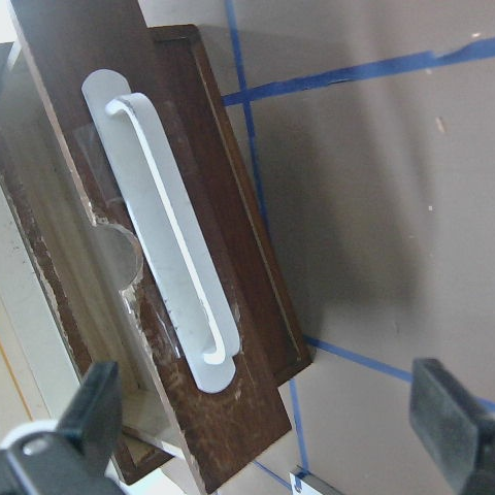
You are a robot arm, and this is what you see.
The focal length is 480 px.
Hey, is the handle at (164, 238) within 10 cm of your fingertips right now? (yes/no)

No

